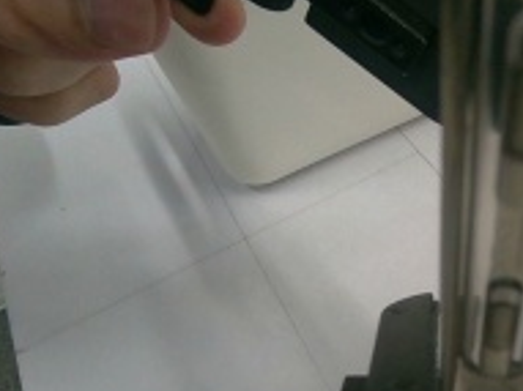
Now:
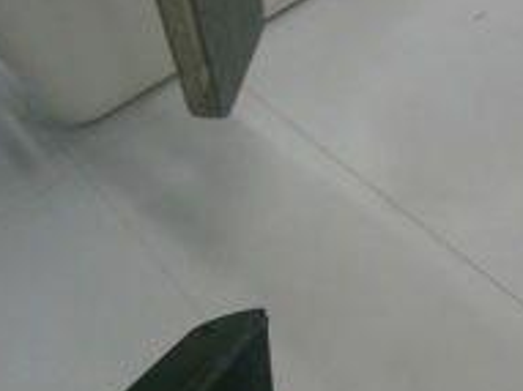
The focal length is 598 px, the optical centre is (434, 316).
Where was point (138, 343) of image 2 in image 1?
out of view
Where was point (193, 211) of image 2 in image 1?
[370, 327]
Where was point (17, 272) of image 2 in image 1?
[162, 358]
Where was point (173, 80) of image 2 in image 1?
[357, 150]
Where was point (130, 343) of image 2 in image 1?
out of view
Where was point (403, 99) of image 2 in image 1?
out of view
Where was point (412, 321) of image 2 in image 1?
out of view
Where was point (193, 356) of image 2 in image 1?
on the gripper
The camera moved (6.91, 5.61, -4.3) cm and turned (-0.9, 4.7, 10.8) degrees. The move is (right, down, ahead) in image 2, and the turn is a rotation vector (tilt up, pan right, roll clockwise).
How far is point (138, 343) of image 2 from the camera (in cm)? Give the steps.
Match in image 1: out of view, so can't triangulate
Depth by eye ≈ 24.4 cm
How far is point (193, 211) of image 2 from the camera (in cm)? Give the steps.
Match in image 1: (370, 327)
Lens distortion: small
Corrected for the turn = (370, 327) rotated by (0.9, -4.7, -10.8) degrees = (323, 334)
Shift in x = 323 − 193 = 130 px
Pixels from centre = 323 − 434 = -111 px
Depth = (focal length × move right − pixels from centre × move ahead) / shift = (598 × 6.91 − (-111) × (-4.3)) / 130 = (4132.18 − 477.3) / 130 = 3654.88 / 130 = 28.1 cm
